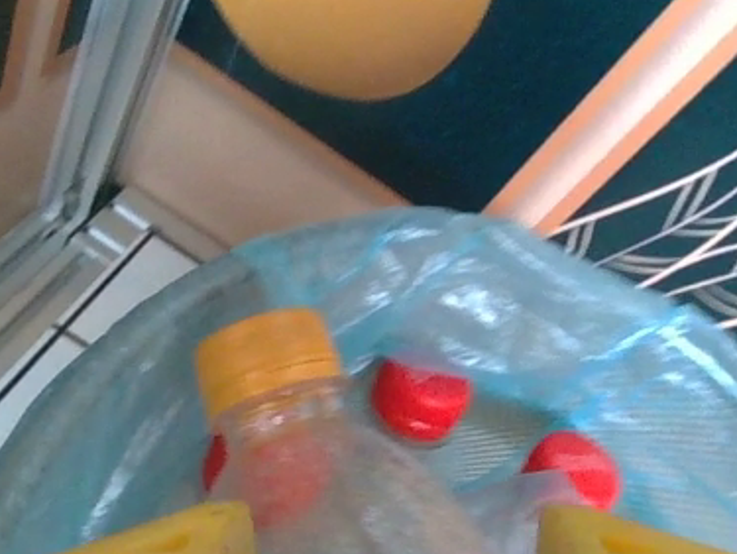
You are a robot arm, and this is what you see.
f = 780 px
Q1. Camera-to-ridged orange-yellow cap seen at x=266, y=358 range in metres? Reply in plain English.
A1. Along the camera's viewing axis, the ridged orange-yellow cap seen at x=266, y=358 is 0.152 m out.

Q2. From where this photo was taken, how far away is the spot at x=193, y=148 in metres? Reply in plain English.
A2. The camera's distance to the spot at x=193, y=148 comes out to 0.532 m.

Q3. depth from camera for the spot at x=482, y=274
Give it in metres. Reply in plain English.
A3. In this image, the depth of the spot at x=482, y=274 is roughly 0.224 m.

Q4. Identify the one closer to the camera: the spot at x=295, y=179 or the spot at x=191, y=399. Reply in plain English.
A4. In the depth comparison of the spot at x=295, y=179 and the spot at x=191, y=399, the closer one is the spot at x=191, y=399.

Q5. which is deeper the spot at x=443, y=356 or the spot at x=67, y=213
Reply in plain English.
A5. Of the spot at x=443, y=356 and the spot at x=67, y=213, the one with the larger depth is the spot at x=67, y=213.

